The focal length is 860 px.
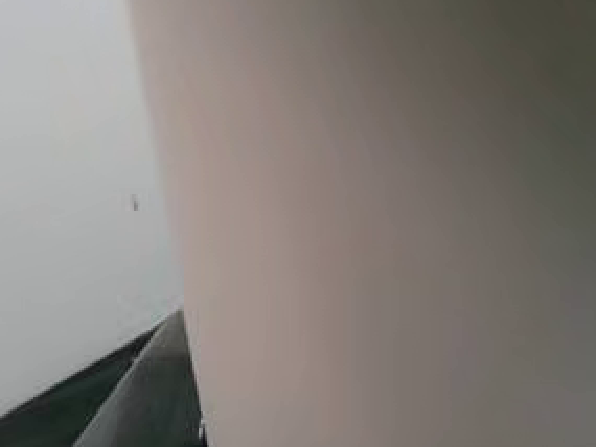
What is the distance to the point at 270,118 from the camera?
4.9 cm

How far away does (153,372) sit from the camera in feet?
0.24

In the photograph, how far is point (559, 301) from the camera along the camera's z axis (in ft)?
0.17

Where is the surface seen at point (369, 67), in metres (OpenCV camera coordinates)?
(0.004, -0.008, 0.045)

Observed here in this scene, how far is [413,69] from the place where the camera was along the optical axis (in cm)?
4.5

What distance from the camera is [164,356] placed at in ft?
0.24

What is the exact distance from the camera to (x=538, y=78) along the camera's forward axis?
0.04 meters

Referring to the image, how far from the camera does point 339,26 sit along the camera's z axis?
0.04m

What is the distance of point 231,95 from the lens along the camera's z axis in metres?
0.05

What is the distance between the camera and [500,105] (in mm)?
45

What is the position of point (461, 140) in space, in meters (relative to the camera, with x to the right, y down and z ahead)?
(0.009, -0.005, 0.047)
